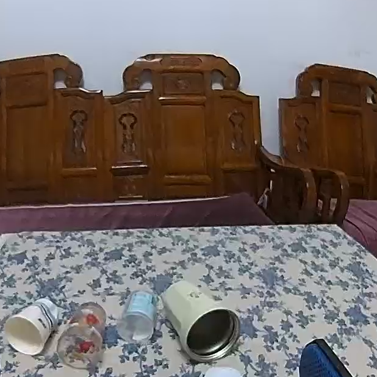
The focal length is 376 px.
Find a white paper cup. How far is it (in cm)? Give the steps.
Position in the image: (31, 326)
Edges: (19, 311), (48, 340)
Size in pixels = √((48 − 19)² + (340 − 311)²) = 41 px
Real size ≈ 6.4 cm
Distance = focal length × real size / size in pixels = 376 × 6.4 / 41 = 58.7 cm
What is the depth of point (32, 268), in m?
0.83
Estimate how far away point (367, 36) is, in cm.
147.5
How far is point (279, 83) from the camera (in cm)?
159.3
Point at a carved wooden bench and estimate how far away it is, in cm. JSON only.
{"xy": [60, 155], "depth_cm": 162.7}
